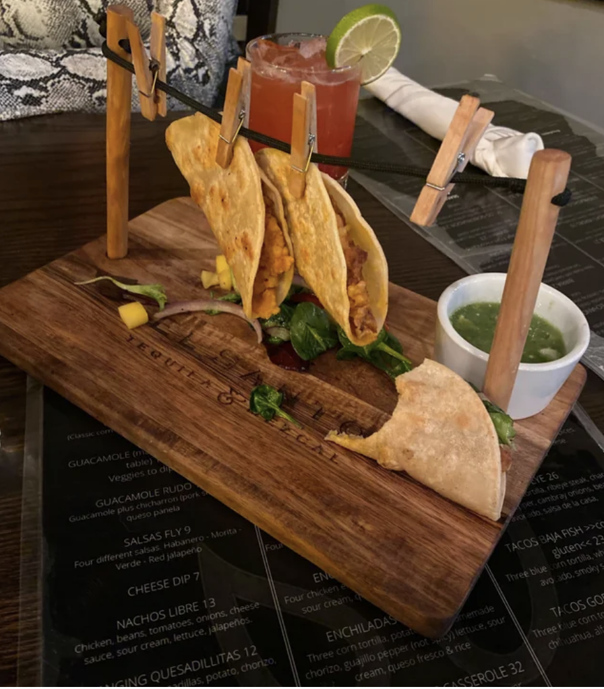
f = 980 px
Next: overall length of the quesadilla wedge located at (237, 212). (Unit: m) Return JSON.
=> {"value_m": 0.125}
How wide is the tall drinking glass, for grasping purposes? (Unit: m) Return JSON.
=> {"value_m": 0.095}
The tall drinking glass — depth? (Unit: m) Return JSON.
=> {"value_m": 0.682}
From where the camera stands, is the white ceramic ramekin or the white rolled napkin closer? Return JSON.
=> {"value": "white ceramic ramekin"}
Estimate the vertical wooden dowel located at (524, 271)'s real width, not how big it looks in the image. (Unit: m) Return JSON.
=> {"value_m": 0.017}
What's the biggest dimension of the vertical wooden dowel located at (524, 271)? (Unit: m) Return JSON.
=> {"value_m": 0.134}
Let's figure out how wide the white rolled napkin is. (Unit: m) Return JSON.
=> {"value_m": 0.037}
